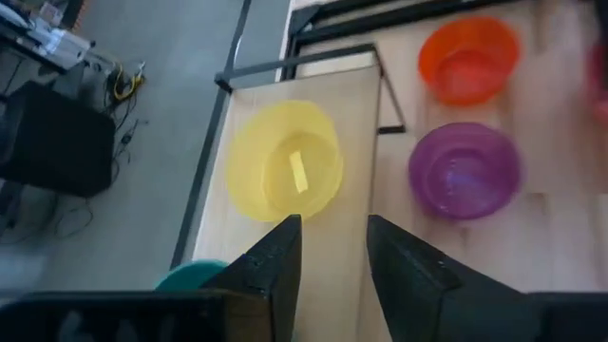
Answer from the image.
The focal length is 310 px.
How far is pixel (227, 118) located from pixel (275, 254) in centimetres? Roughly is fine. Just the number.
34
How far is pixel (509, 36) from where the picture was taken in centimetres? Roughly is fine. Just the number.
38
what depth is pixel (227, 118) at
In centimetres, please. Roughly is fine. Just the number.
39
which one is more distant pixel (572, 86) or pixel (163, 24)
pixel (163, 24)
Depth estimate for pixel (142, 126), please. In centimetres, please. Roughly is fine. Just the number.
223
